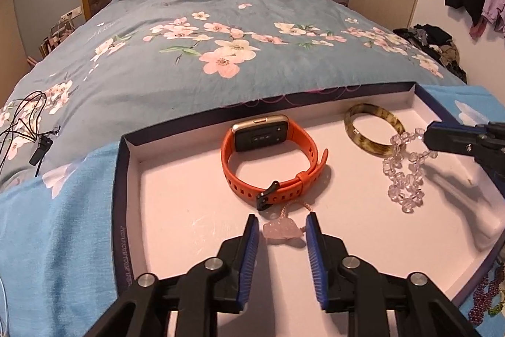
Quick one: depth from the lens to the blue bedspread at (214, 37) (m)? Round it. 0.43
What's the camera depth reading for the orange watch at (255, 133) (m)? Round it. 0.16
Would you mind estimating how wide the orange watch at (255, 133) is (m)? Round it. 0.07
